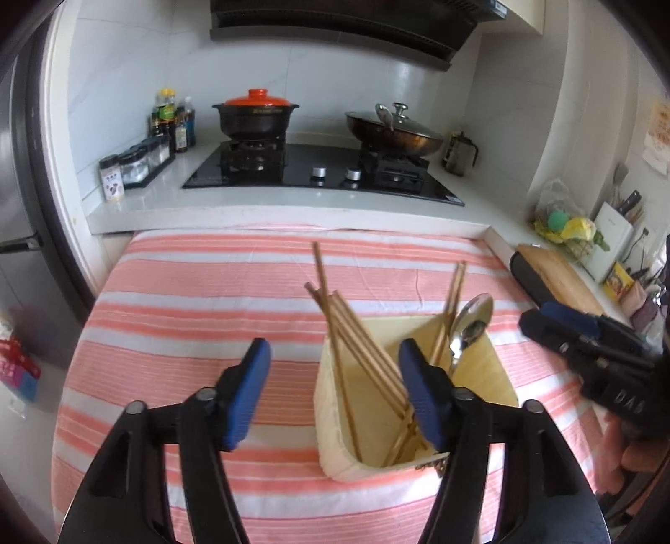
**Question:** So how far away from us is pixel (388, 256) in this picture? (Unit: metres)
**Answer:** 0.509

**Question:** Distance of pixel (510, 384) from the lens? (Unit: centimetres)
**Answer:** 17.8

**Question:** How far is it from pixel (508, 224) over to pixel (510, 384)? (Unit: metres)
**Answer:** 0.651

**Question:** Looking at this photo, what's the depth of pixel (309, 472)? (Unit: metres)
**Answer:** 0.209

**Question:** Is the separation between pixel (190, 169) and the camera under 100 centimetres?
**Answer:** yes

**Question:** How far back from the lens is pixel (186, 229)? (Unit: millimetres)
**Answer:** 475

